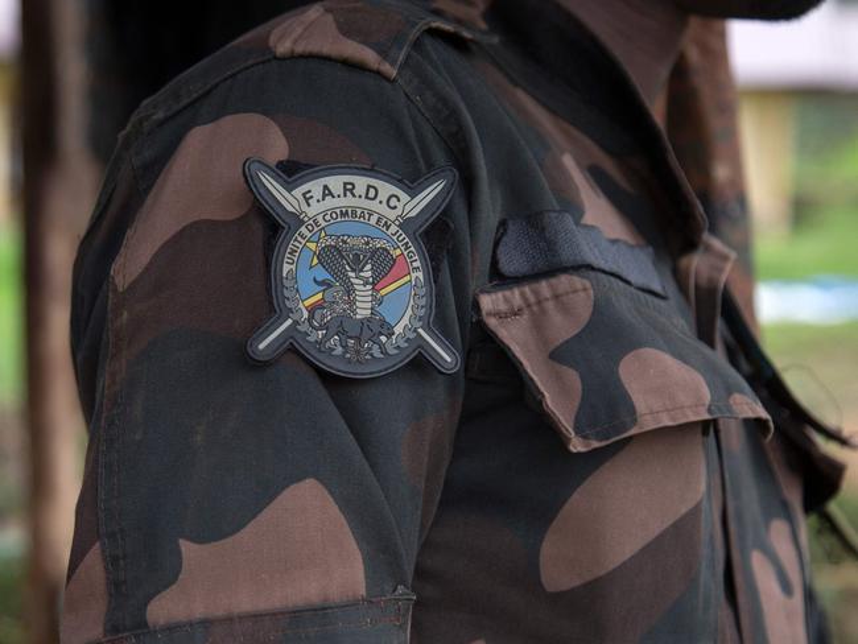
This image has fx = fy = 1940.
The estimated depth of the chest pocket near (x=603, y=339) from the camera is 81.8 cm.
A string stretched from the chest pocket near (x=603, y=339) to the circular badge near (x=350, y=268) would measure 13.7 cm.
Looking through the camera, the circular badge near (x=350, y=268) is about 73.3 cm away.
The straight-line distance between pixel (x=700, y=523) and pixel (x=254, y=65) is 27.1 cm.
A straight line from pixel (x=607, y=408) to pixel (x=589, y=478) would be 3.0 cm long.
